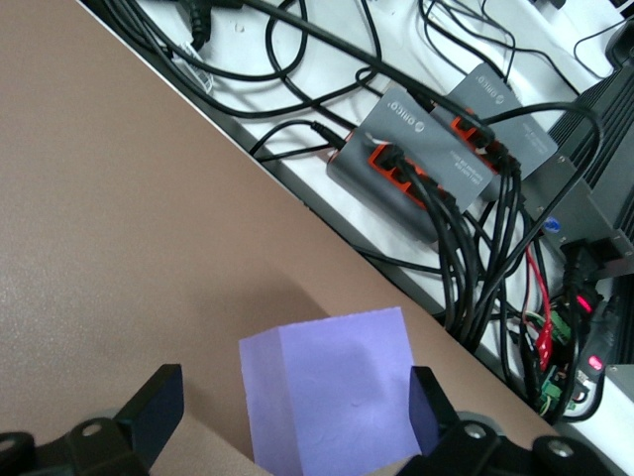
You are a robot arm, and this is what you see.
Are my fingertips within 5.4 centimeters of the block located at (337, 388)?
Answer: Yes
